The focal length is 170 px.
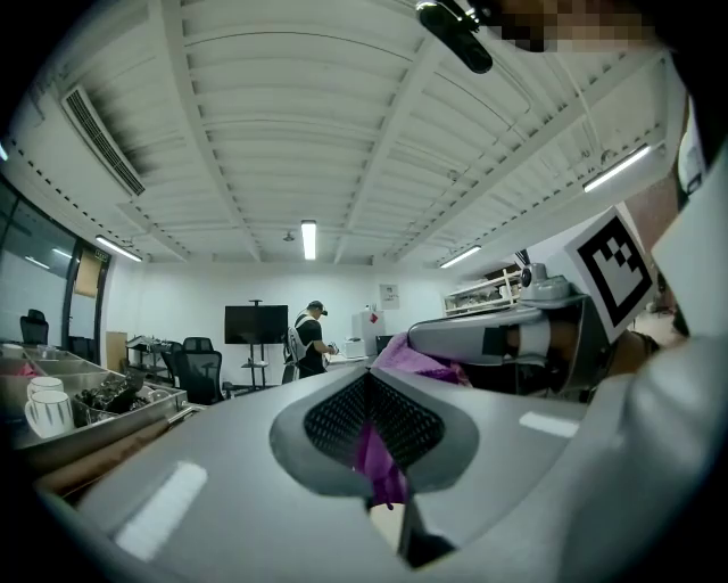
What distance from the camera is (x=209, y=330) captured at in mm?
2732

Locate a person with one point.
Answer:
(308, 337)

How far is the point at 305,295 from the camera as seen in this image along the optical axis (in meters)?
3.578

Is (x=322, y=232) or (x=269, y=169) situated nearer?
(x=269, y=169)

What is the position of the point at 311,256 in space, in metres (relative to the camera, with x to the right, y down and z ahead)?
(-0.959, -0.467, 3.031)

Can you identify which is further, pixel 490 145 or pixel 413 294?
pixel 413 294

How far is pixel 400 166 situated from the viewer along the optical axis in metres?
1.778

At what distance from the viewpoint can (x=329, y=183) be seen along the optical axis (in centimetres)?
197.5

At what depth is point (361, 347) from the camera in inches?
106.14

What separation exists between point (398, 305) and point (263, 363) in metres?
3.174

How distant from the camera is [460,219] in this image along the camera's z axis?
277.0cm

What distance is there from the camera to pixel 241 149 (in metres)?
1.269

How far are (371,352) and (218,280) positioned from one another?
349.9cm

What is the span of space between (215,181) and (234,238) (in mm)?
1623

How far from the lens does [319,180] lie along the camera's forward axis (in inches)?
74.78

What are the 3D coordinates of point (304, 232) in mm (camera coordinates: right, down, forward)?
(-818, -680, 2243)

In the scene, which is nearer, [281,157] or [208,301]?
[281,157]

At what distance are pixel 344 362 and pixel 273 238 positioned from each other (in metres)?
2.534
